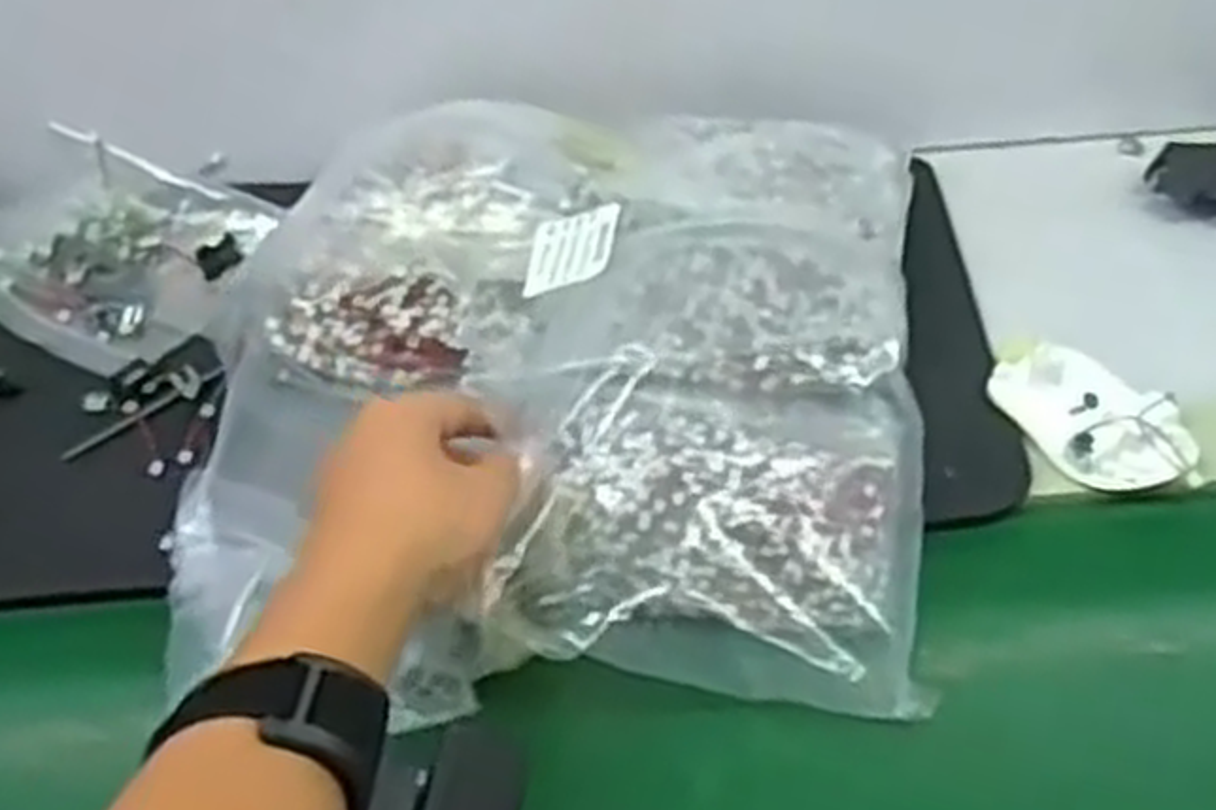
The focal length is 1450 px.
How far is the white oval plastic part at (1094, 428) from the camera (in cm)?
62.9
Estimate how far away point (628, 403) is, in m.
0.58
